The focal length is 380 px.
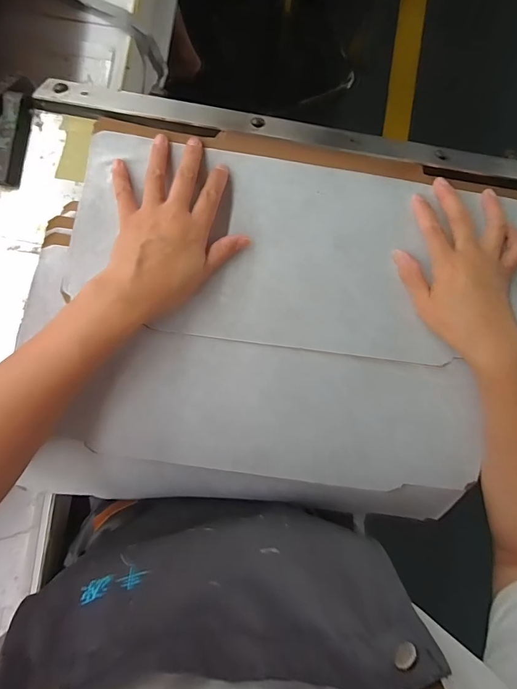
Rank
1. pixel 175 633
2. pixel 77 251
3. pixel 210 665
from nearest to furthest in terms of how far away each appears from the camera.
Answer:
pixel 210 665 → pixel 175 633 → pixel 77 251

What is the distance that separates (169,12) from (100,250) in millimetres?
508

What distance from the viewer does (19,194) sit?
332mm

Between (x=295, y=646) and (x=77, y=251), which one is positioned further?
(x=77, y=251)

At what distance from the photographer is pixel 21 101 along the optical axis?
1.048 ft

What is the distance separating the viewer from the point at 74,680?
197mm

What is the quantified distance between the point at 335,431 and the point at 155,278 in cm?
21.6

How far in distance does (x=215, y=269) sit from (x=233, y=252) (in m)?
0.023

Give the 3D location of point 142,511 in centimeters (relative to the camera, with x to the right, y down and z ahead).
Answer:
(-12.7, 18.2, 43.3)

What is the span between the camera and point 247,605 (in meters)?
0.255

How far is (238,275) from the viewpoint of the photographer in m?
0.338

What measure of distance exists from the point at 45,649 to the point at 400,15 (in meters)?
1.631

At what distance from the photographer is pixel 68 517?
526 millimetres

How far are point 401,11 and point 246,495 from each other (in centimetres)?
150.2

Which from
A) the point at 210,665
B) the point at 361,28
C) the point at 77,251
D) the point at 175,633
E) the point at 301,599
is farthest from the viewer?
the point at 361,28

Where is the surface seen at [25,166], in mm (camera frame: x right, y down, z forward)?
(-213, -163, 330)

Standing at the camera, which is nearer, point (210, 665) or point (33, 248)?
point (210, 665)

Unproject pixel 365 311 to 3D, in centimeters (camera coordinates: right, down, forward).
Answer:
(10.1, -3.3, 35.5)

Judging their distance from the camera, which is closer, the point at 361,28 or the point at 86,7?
the point at 86,7

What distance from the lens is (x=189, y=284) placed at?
31.7 cm

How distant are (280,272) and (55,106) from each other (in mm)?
256

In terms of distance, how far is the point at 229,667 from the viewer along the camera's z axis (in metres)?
0.200

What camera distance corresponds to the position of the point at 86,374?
292mm
